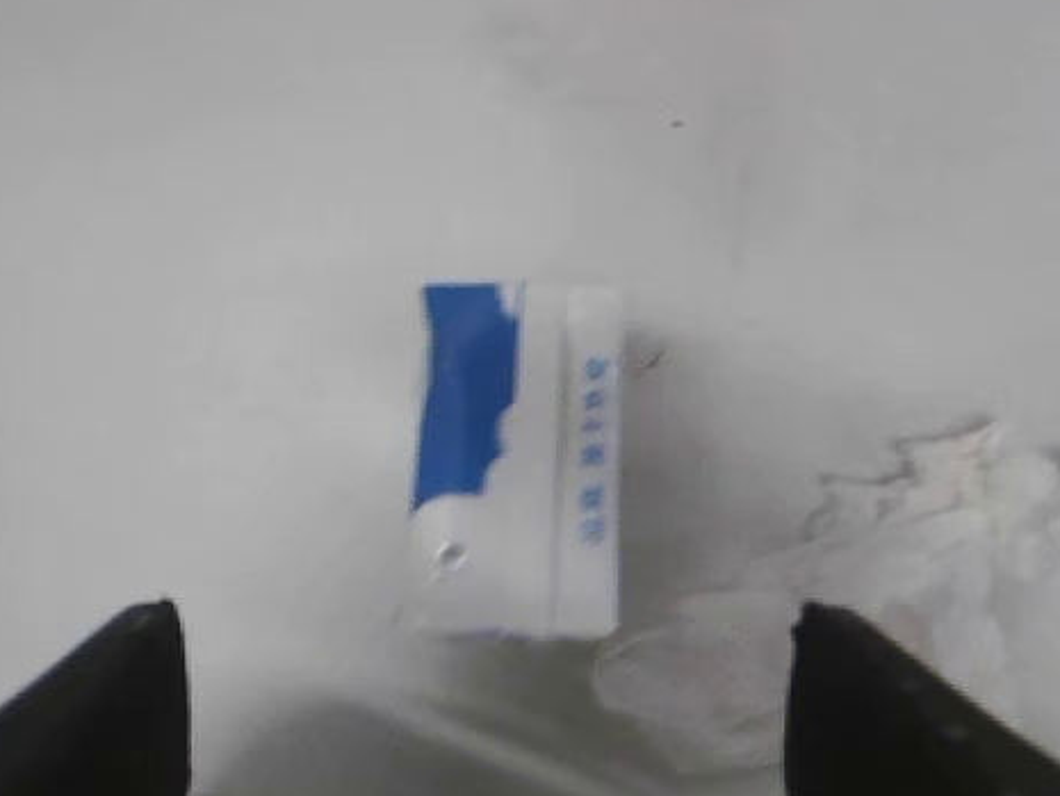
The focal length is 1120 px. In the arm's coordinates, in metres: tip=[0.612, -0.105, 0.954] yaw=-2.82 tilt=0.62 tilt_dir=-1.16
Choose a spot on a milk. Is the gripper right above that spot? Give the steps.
Milk: pixel (516, 468)
Where the gripper would land: (520, 690)
Error right in the image ≈ 0.002 m
Error up in the image ≈ 0.036 m
Image right, in the arm's axes = (cos(yaw), sin(yaw)) = (cos(-2.82), sin(-2.82)) = (-0.949, -0.316)
Image up, in the arm's axes = (-sin(yaw), cos(yaw)) = (0.316, -0.949)
Move = error right × image right + error up × image up = 0.002 × (-0.949, -0.316) + 0.036 × (0.316, -0.949) = (0.009, -0.035) m
Goal = tip + move = (0.612, -0.105) + (0.009, -0.035) = (0.621, -0.140) m
Length of the move = √(0.009² + (-0.035)²) = 0.036 m
Lined up (within 0.02 m)? 0.036 ≥ 0.02, so no
